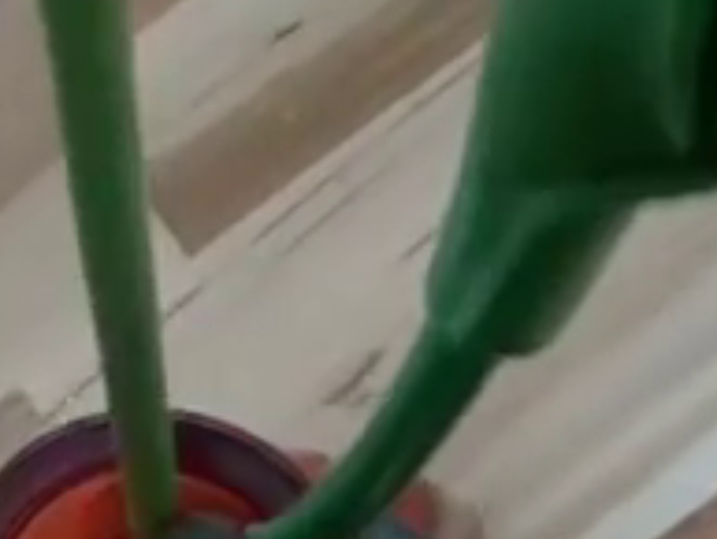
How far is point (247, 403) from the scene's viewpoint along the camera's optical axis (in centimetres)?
21.4

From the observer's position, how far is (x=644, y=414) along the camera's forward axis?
0.680ft

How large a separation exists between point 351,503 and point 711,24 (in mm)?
49

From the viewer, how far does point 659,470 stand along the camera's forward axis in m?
0.204

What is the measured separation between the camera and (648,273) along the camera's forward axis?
0.214m

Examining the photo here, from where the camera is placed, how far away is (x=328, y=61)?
0.758 feet

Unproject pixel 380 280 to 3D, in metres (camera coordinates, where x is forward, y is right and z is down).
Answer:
(0.218, 0.003, 0.002)

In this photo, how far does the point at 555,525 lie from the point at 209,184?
0.287 ft

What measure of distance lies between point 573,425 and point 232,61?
0.306ft

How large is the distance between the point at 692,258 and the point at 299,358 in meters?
0.069

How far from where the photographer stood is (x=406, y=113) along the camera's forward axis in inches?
8.92

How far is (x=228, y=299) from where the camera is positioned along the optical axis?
8.65 inches

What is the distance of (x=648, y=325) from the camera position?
211mm

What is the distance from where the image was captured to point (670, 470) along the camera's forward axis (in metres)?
0.204

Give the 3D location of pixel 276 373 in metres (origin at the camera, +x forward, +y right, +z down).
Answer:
(0.215, -0.015, 0.019)

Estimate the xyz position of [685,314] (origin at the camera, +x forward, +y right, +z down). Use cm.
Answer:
(21.2, 5.4, 0.8)
